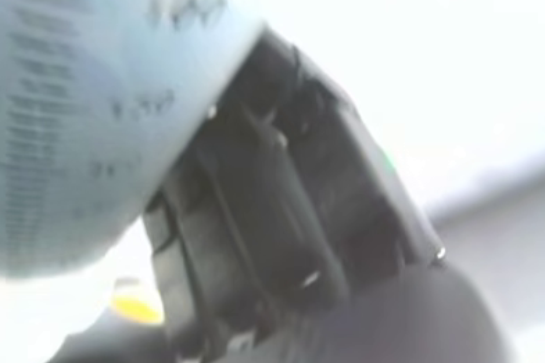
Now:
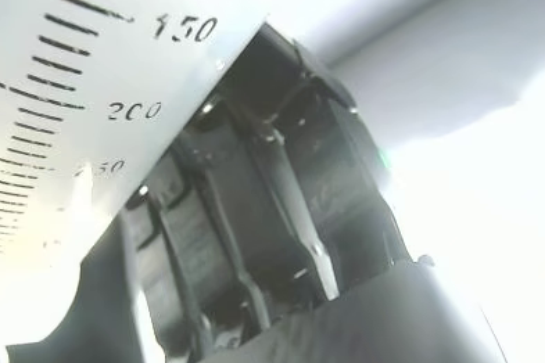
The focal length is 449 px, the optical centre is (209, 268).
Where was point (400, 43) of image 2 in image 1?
out of view
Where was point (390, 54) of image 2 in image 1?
out of view
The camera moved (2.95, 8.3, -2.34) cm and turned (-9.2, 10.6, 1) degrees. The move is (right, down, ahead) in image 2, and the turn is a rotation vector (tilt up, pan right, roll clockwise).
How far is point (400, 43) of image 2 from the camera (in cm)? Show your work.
In image 1: out of view, so can't triangulate
Depth ~ 36.0 cm
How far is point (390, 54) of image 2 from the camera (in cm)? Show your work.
In image 1: out of view, so can't triangulate
Depth ~ 36.5 cm
